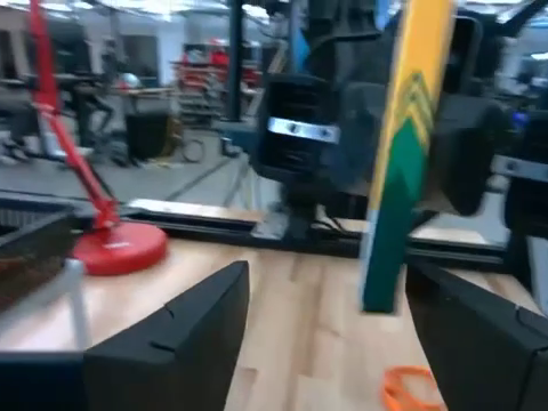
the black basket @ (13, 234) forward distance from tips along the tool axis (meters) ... 0.119
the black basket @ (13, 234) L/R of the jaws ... left
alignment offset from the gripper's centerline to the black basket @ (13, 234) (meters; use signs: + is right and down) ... (-0.194, 0.041)
